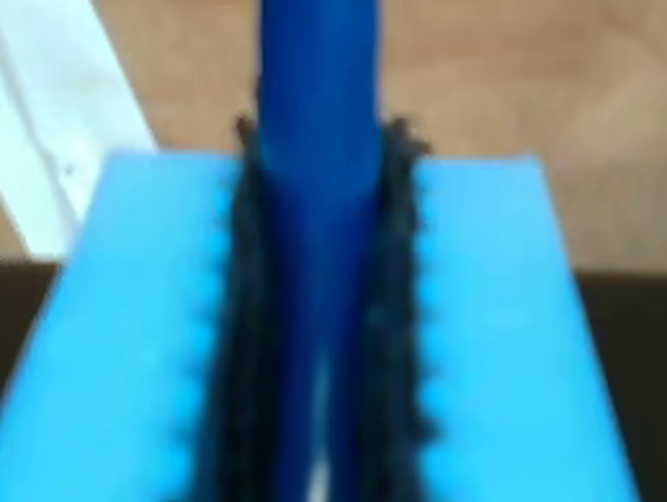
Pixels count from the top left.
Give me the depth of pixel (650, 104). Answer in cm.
The z-distance from the camera to pixel (650, 104) is 35.4 cm.
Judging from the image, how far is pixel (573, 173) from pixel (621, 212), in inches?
Measured point to point, pixel (573, 173) and pixel (621, 212) are 0.6 in apart.
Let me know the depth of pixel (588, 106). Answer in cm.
Measured from the camera, pixel (588, 106) is 35.5 cm away.
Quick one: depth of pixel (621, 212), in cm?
In this image, the depth of pixel (621, 212) is roughly 37.3 cm.
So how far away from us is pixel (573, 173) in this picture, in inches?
Pixel (573, 173) appears at a camera distance of 14.5 in.
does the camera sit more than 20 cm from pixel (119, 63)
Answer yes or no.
Yes
